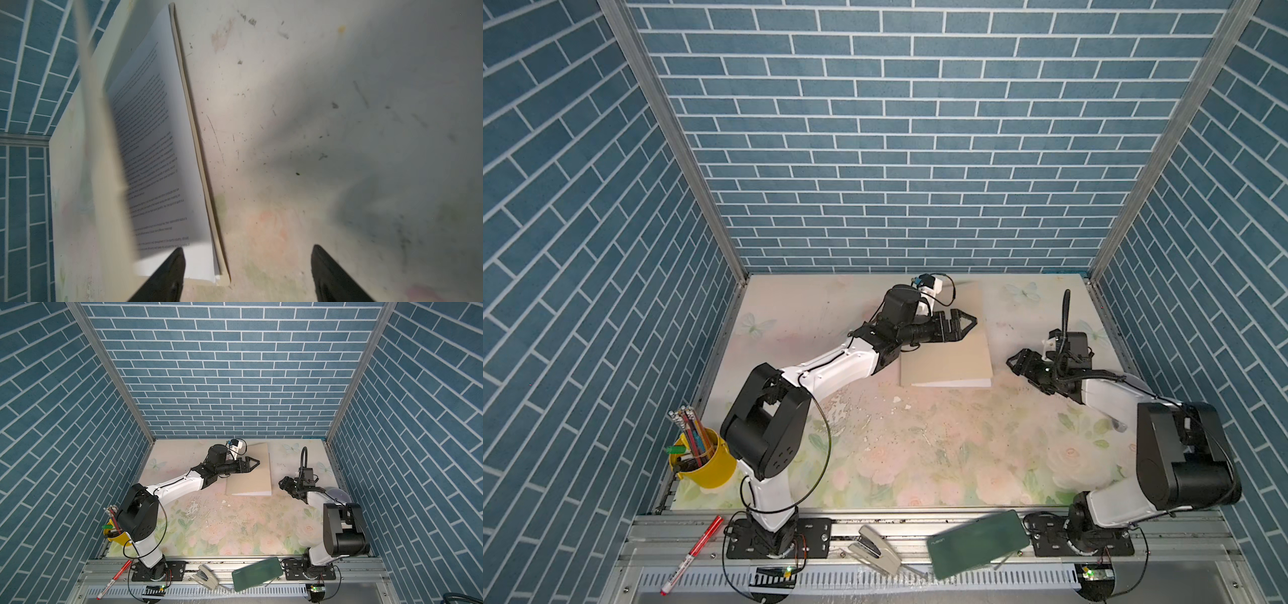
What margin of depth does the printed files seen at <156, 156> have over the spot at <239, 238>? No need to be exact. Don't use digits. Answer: Seventy-one millimetres.
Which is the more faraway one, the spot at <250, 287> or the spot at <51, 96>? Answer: The spot at <51, 96>.
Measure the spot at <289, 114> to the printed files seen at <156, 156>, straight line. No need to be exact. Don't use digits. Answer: One hundred seventy-seven millimetres.
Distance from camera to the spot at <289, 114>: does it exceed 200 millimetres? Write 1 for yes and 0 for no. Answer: 0
